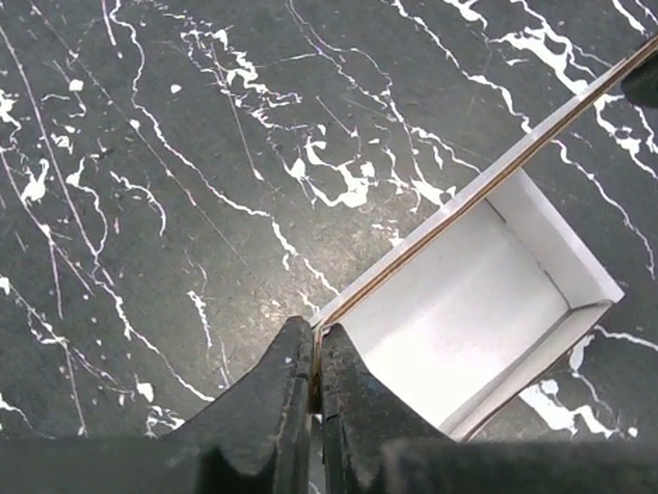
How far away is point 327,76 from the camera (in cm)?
30.9

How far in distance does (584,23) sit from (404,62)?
0.102m

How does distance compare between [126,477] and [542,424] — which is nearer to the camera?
[126,477]

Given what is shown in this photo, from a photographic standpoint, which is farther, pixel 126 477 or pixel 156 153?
pixel 156 153

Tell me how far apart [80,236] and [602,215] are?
0.828 feet

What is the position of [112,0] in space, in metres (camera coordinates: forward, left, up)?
(0.312, 0.111, 0.126)

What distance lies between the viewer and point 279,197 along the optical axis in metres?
0.293

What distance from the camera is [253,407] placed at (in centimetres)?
8.9

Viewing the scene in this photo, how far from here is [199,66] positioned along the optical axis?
0.306 meters

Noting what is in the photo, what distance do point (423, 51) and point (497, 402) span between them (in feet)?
0.586

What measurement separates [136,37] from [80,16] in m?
0.031

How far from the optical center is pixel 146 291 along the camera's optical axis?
278 millimetres

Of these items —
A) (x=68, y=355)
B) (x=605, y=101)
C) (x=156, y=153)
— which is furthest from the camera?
(x=605, y=101)

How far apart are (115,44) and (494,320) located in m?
0.230

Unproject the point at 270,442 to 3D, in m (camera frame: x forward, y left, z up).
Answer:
(0.074, 0.007, -0.024)

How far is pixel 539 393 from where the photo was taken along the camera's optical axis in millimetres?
278

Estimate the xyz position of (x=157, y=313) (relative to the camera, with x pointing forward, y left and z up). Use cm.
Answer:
(27.6, 7.8, -3.0)

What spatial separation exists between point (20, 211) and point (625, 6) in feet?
1.081

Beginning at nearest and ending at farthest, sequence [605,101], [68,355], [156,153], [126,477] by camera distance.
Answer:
[126,477] → [68,355] → [156,153] → [605,101]

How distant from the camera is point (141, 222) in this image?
285mm

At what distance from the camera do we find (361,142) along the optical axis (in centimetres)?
30.2

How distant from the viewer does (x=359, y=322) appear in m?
0.275
